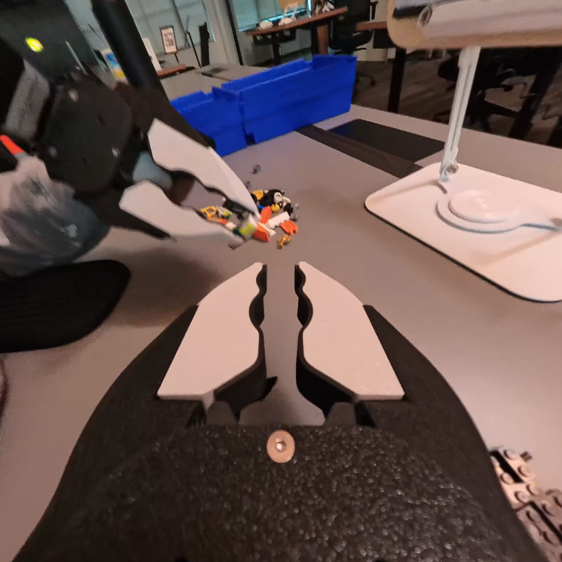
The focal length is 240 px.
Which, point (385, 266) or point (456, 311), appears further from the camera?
point (385, 266)

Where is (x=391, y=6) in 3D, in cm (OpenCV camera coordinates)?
(11.6, -28.8, 24.7)

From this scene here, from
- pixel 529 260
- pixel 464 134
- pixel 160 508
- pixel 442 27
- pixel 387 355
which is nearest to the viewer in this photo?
pixel 160 508

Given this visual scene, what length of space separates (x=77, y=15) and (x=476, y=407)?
7187 millimetres

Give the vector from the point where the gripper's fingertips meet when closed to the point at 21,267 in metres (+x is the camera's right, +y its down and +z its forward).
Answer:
(-0.325, -0.009, 0.151)

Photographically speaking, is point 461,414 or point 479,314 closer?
point 461,414

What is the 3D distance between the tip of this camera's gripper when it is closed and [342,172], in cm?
33.5

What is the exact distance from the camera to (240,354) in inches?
2.94

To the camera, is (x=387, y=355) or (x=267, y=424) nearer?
(x=387, y=355)

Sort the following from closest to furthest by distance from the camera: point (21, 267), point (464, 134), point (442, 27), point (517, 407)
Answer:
point (517, 407)
point (442, 27)
point (21, 267)
point (464, 134)

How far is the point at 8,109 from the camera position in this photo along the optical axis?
0.127 meters

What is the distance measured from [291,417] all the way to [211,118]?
1.857 feet

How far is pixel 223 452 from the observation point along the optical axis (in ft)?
0.159

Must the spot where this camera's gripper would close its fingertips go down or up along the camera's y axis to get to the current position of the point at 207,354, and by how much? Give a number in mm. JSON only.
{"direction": "down", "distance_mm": 32}

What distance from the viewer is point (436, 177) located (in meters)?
0.338

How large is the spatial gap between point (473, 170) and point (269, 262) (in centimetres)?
31.5

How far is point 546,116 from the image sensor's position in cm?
186.3

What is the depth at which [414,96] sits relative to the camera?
2771 millimetres

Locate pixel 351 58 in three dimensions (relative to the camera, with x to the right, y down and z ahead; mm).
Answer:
(162, -513, 545)

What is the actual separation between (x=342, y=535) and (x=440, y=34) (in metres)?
0.330

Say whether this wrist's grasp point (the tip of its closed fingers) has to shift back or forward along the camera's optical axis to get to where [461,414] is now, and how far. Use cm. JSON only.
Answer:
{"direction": "back", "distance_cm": 8.5}

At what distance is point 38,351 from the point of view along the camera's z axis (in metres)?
0.266

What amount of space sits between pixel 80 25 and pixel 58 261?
6769mm

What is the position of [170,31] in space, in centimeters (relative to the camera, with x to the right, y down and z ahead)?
(-164.3, -371.4, 350.6)

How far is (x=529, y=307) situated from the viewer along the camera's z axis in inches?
7.77

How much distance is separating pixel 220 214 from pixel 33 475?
331mm

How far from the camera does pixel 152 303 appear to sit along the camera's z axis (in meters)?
0.283
